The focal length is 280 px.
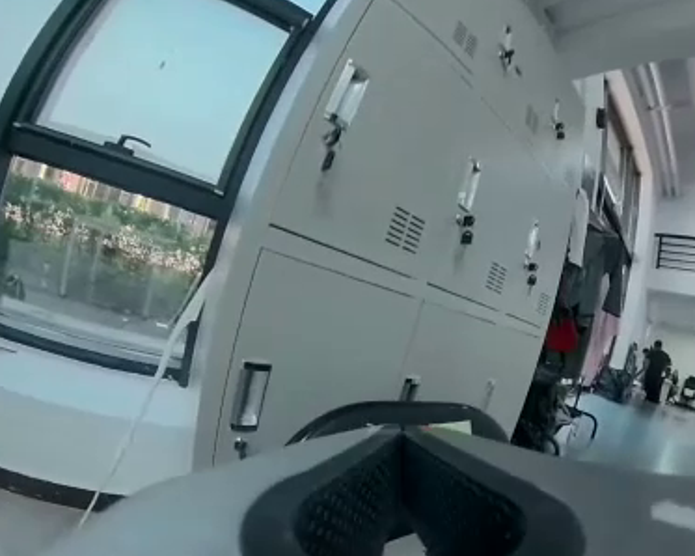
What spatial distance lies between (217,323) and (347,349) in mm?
189

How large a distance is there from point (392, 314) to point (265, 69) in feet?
3.530

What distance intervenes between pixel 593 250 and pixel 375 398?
155.9cm

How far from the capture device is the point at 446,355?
1.731 ft

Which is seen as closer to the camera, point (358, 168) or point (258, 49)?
point (358, 168)

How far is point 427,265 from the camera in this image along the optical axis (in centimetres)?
47.4

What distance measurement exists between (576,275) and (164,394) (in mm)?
1947

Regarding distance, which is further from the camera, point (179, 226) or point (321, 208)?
point (179, 226)

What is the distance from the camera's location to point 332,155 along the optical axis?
0.337 metres

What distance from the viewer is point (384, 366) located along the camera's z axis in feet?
1.506

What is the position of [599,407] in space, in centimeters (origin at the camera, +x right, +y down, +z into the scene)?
(307.5, 163.4, 245.4)

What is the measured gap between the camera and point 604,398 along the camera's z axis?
3.000 meters

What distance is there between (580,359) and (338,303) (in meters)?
1.636

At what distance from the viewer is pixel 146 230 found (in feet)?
2.910

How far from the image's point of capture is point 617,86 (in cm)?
245.9

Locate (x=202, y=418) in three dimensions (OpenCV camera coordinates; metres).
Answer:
(-0.195, 0.180, 0.334)

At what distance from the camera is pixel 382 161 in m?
0.407

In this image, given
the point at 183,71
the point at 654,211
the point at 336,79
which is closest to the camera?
the point at 336,79

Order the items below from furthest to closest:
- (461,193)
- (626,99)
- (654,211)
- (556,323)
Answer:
(654,211), (626,99), (556,323), (461,193)

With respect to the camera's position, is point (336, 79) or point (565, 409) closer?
point (336, 79)

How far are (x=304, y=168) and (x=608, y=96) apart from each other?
519.7cm

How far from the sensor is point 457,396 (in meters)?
0.565

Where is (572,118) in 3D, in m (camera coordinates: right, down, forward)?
(0.742, -0.563, 0.701)
